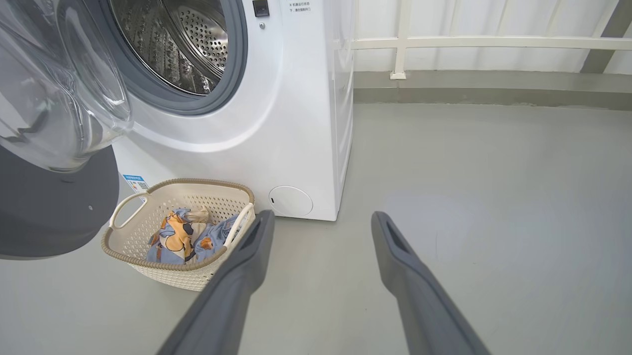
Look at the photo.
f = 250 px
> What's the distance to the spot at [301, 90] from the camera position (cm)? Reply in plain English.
I'd say 39.1 cm.
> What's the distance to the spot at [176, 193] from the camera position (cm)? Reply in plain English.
I'd say 60.1 cm.
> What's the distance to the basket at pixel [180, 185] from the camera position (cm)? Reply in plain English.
I'd say 59.3 cm.
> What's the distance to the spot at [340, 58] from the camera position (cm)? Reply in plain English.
I'd say 46.1 cm.
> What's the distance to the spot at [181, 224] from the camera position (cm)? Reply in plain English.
I'd say 54.5 cm.
